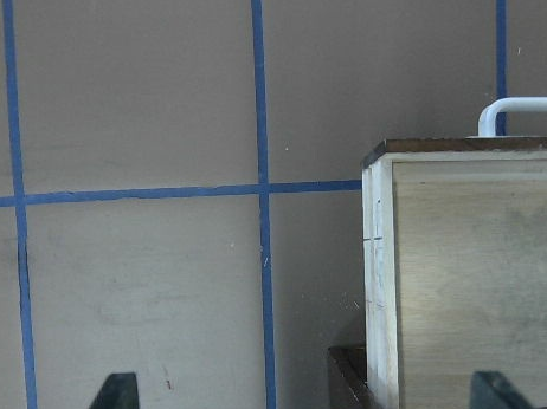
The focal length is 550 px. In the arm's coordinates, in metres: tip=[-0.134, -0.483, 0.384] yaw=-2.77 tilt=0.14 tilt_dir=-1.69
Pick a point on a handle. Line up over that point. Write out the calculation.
Handle: pixel (513, 103)
Going straight down, the gripper lands at: (259, 249)
Error right in the image ≈ 0.181 m
Error up in the image ≈ 0.118 m
Image right, in the arm's axes = (cos(yaw), sin(yaw)) = (cos(-2.77), sin(-2.77)) = (-0.932, -0.363)
Image up, in the arm's axes = (-sin(yaw), cos(yaw)) = (0.363, -0.932)
Move = error right · image right + error up · image up = 0.181 · (-0.932, -0.363) + 0.118 · (0.363, -0.932) = (-0.126, -0.176) m
Target = tip + move = (-0.134, -0.483) + (-0.126, -0.176) = (-0.260, -0.659) m
Length of the move = √((-0.126)² + (-0.176)²) = 0.216 m
Lined up before the move (within 0.02 m)? 0.216 ≥ 0.02, so no
